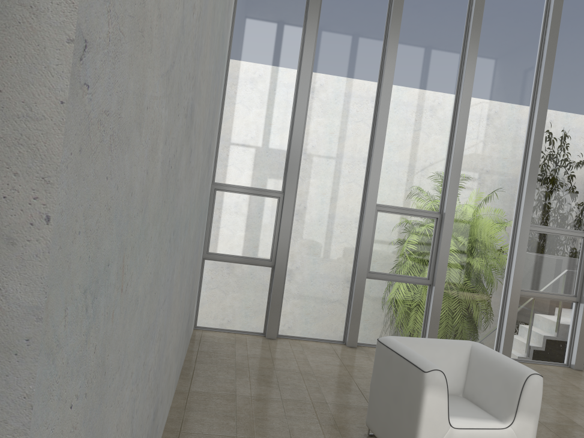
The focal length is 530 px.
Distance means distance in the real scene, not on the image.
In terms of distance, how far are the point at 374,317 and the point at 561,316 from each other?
228cm

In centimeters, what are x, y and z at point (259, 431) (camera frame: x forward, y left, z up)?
(350, 21, -140)

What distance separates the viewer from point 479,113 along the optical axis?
611cm

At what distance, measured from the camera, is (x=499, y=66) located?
611 cm

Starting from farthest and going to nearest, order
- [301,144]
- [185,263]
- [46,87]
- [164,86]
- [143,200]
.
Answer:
[301,144] → [185,263] → [164,86] → [143,200] → [46,87]

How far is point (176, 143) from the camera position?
2.10m

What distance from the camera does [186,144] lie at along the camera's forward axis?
2.54 m

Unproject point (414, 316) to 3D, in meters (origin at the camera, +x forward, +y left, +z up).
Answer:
(6.14, -1.41, -1.13)

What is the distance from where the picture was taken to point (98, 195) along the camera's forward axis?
100 cm

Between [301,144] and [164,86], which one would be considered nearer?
[164,86]

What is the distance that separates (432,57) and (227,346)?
3878 millimetres

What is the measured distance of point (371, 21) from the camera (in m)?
5.92

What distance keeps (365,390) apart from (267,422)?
4.03ft

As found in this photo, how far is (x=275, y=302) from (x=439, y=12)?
3.73 meters

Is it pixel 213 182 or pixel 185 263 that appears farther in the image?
pixel 213 182

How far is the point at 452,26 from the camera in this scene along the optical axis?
6.03 meters

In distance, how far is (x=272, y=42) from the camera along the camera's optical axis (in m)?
5.82

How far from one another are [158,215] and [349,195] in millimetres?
4301

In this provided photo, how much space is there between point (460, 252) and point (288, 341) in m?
2.22

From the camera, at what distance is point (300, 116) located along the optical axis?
18.9 feet

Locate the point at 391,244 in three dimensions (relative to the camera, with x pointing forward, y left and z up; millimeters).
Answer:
(6069, -1128, -291)

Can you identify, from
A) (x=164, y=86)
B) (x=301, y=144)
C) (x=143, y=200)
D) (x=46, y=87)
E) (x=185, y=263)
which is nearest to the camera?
(x=46, y=87)

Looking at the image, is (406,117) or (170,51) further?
(406,117)
